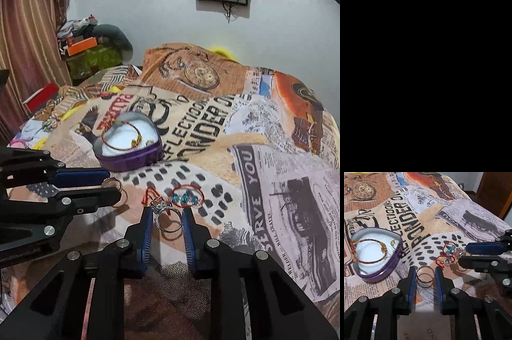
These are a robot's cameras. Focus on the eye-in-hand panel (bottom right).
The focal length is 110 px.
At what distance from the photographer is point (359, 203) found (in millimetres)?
361

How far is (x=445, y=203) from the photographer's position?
0.33 m

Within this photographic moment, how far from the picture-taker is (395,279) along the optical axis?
0.583 feet

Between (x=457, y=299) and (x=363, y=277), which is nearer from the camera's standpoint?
(x=457, y=299)

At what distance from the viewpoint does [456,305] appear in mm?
74

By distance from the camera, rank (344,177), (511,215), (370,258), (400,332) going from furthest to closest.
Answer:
(511,215), (344,177), (370,258), (400,332)

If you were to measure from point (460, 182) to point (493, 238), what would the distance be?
6.170ft

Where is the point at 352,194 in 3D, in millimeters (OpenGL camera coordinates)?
(-338, 265, -349)

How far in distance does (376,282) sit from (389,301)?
120 millimetres

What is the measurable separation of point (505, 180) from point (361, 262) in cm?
208.6

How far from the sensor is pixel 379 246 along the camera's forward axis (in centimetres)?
18.5

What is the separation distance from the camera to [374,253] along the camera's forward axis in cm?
17.7

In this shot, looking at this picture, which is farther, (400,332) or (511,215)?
(511,215)

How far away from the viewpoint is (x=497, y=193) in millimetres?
1399

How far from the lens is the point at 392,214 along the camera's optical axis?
0.26 m

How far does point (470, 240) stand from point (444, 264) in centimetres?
9.0

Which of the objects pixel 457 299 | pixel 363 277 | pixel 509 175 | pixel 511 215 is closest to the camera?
pixel 457 299

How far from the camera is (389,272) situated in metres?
0.18

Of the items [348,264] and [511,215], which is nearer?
[348,264]

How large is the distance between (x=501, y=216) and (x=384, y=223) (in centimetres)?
129.1

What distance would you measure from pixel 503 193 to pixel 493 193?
0.740ft

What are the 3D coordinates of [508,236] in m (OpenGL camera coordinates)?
(0.112, 0.023, -0.122)

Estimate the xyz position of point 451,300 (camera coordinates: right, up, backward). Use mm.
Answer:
(18, -34, -78)
